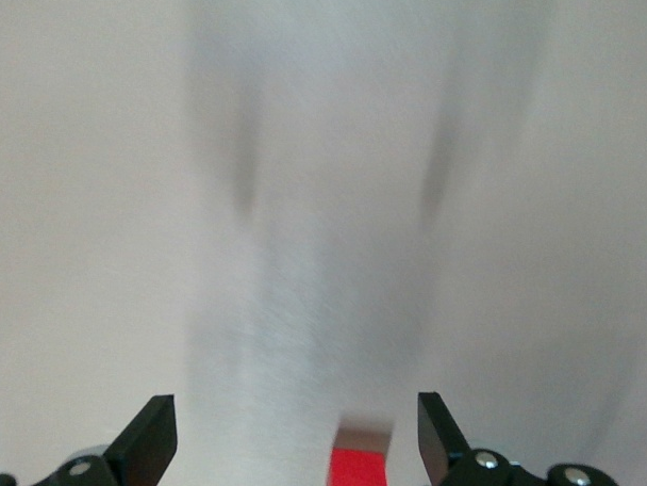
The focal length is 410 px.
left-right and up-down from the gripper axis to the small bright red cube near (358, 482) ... right by 3.3 centimeters, down by 9.4 centimeters
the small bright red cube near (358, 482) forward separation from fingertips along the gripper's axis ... 7.9 centimeters
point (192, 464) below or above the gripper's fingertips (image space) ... below
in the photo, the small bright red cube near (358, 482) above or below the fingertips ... below
